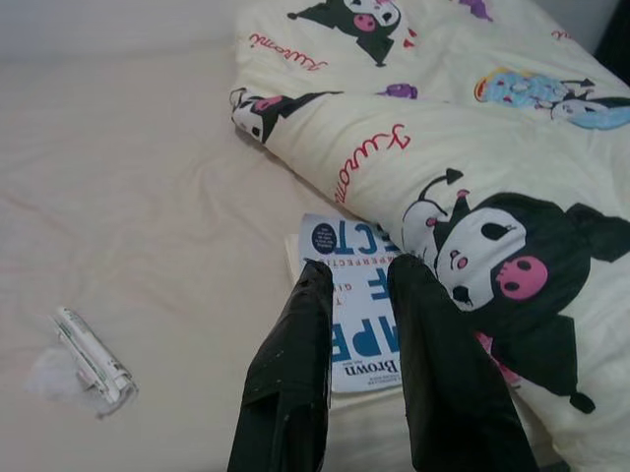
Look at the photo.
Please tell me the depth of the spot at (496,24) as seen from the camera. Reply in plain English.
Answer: It's 81.0 cm away.
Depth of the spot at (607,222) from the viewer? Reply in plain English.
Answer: Roughly 34.2 cm from the viewpoint.
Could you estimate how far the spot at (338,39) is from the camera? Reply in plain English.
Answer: About 76.6 cm.
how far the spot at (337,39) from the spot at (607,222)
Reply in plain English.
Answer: About 59.5 cm apart.
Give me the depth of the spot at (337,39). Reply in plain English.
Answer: Close to 76.5 cm.
